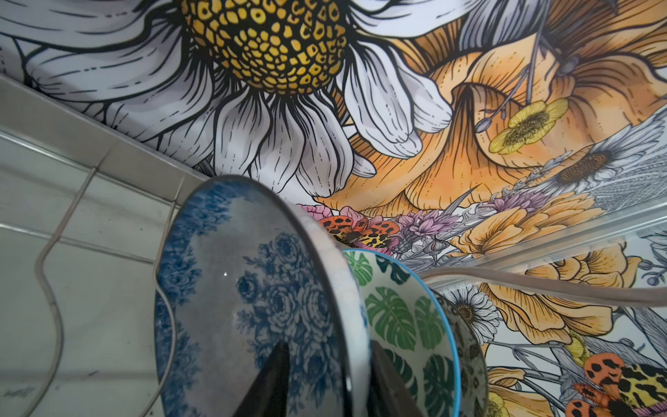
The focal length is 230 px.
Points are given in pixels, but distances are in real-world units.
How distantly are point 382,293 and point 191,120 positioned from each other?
19.9cm

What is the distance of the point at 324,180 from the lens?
26.5cm

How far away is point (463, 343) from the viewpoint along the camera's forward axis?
0.171 metres

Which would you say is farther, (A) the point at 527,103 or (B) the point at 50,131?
(A) the point at 527,103

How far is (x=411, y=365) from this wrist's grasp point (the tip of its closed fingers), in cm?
8.8

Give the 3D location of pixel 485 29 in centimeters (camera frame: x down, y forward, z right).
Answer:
(-12.3, 16.0, 10.9)

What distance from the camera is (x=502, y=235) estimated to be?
43.7cm

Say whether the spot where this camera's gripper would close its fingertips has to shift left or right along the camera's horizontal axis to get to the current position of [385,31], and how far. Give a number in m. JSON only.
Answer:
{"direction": "right", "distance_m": 0.040}

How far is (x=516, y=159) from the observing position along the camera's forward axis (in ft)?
0.883

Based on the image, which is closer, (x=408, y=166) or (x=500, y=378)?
(x=408, y=166)

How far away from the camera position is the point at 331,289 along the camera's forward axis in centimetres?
7.1

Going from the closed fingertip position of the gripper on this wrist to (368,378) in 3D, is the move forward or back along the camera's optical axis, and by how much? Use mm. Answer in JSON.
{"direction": "back", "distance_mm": 24}

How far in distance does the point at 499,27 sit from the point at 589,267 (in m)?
0.490

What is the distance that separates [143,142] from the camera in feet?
0.666

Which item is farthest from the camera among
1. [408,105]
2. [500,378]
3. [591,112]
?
[500,378]

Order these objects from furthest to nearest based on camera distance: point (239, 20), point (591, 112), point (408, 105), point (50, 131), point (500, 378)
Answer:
point (500, 378), point (591, 112), point (408, 105), point (239, 20), point (50, 131)

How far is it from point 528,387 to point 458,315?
0.423 m

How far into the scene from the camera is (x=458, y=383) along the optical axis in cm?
11.0

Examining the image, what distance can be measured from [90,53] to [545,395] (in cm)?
70.7

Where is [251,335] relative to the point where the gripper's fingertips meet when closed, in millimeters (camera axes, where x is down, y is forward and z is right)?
(11, 40, -42)

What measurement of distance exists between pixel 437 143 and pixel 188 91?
226 mm

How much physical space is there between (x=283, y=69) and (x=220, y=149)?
0.094 meters

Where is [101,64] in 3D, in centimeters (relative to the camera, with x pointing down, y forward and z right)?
(-9.7, 15.4, -14.8)

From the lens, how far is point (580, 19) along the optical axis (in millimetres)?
163

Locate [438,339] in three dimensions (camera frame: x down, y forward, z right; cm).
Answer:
(5.9, 12.5, 6.0)

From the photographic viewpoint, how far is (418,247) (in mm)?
445

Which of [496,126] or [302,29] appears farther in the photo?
[496,126]
